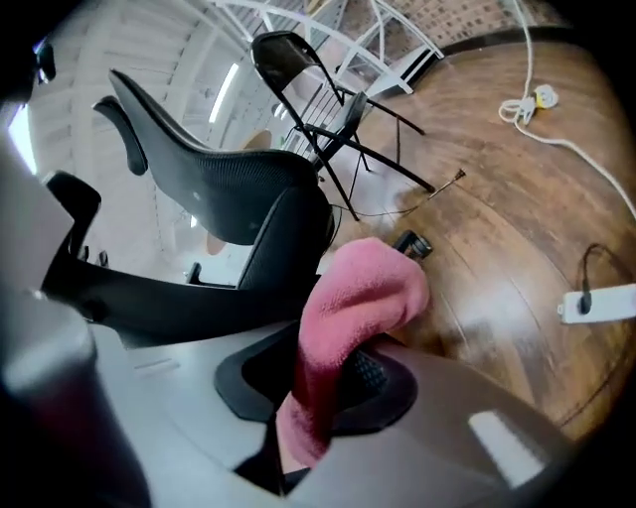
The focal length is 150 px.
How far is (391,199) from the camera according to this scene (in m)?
0.647

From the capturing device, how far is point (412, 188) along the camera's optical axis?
54.4 centimetres

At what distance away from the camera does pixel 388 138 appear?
87.7cm

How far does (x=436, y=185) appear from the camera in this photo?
439 millimetres

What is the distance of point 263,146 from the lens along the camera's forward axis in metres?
0.825

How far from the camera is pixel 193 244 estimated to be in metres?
3.819

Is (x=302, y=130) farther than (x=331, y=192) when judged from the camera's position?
No

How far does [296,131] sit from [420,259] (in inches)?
101.80

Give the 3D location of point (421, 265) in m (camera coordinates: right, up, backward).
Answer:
(0.321, -0.049, -0.409)

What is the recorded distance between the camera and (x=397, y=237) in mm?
540

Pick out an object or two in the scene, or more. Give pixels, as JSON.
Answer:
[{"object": "pink cloth", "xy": [363, 293]}]

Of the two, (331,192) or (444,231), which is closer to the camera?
(444,231)

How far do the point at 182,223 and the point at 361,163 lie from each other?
5342 millimetres

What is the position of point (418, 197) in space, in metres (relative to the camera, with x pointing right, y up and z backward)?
(0.391, 0.201, -0.502)

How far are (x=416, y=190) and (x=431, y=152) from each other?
8.37 inches

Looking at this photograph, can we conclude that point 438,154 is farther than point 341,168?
No

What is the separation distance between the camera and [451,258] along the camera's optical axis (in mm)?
334

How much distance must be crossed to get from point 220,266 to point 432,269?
15.790ft
